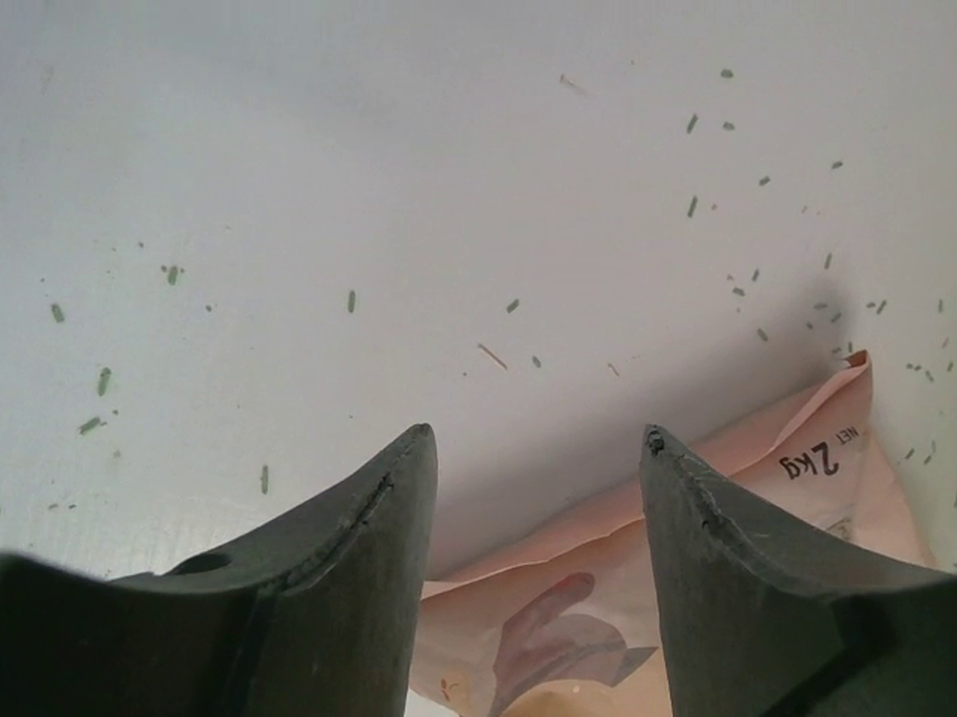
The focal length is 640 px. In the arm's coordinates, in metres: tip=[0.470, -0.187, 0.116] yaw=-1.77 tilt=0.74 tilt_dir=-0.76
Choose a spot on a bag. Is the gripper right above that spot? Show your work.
Bag: at (539, 628)
Where the gripper would land: (421, 343)
Error right in the image ≈ 0.032 m
Error up in the image ≈ -0.113 m
Image right, in the arm's axes = (cos(yaw), sin(yaw)) = (cos(-1.77), sin(-1.77)) = (-0.198, -0.980)
Image up, in the arm's axes = (-sin(yaw), cos(yaw)) = (0.980, -0.198)
Move = error right × image right + error up × image up = 0.032 × (-0.198, -0.980) + (-0.113) × (0.980, -0.198) = (-0.117, -0.009) m
Target = tip + move = (0.470, -0.187) + (-0.117, -0.009) = (0.353, -0.196) m
Length of the move = √((-0.117)² + (-0.009)²) = 0.117 m
Lined up (within 0.02 m)? 0.117 ≥ 0.02, so no
